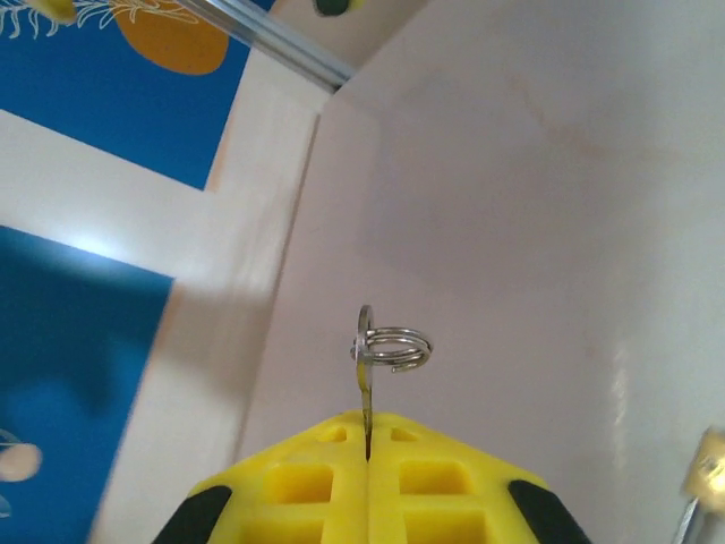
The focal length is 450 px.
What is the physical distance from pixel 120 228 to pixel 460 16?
449mm

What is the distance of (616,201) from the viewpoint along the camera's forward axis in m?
0.23

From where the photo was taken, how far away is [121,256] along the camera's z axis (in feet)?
1.74

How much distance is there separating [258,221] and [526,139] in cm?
42.0

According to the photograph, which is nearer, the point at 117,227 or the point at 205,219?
the point at 117,227

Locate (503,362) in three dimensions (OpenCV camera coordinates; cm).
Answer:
(8.2, 5.3, 26.1)

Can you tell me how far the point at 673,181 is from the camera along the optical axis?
21.2 cm

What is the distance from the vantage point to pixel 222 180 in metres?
0.62

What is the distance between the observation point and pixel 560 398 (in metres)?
0.22

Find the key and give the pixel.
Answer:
(364,336)

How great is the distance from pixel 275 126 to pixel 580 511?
62.6 cm

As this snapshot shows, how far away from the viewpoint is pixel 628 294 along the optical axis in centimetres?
21.3

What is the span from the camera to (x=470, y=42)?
1.331 feet

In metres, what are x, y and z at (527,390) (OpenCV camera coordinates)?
(0.089, 0.065, 0.242)

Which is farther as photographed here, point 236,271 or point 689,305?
point 236,271

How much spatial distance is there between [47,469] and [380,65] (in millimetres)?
596

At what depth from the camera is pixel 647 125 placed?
23.3cm

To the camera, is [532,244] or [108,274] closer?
[532,244]
